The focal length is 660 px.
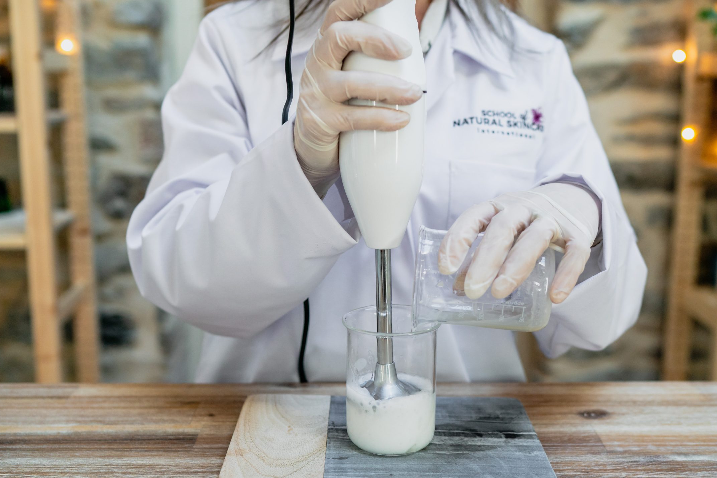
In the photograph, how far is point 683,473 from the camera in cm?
59

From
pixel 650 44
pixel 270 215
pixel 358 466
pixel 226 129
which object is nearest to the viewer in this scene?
pixel 358 466

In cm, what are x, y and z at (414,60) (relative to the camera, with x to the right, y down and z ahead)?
(5, -15, 57)

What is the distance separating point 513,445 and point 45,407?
50 centimetres

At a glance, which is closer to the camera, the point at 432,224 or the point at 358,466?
the point at 358,466

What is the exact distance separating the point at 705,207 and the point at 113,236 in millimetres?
1632

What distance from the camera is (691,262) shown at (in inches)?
69.2

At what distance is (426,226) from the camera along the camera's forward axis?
91 cm

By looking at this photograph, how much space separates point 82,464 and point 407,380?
309 millimetres

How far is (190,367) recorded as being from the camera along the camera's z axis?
2.14 metres

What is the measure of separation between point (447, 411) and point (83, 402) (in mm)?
405

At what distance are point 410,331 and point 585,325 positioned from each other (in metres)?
0.27

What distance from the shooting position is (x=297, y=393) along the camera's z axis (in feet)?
2.55

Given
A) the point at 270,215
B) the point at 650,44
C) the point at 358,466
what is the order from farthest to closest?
the point at 650,44, the point at 270,215, the point at 358,466

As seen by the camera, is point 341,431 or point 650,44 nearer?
point 341,431

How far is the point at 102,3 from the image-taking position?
1780mm

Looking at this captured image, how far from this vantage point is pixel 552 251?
25.2 inches

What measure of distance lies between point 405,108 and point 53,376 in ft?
4.86

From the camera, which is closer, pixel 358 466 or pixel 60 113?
pixel 358 466

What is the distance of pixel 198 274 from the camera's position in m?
0.78

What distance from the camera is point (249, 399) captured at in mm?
739

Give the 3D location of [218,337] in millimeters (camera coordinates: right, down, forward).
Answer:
(-210, 149, 1007)

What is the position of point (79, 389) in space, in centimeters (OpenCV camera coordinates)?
(-33, 18, 79)
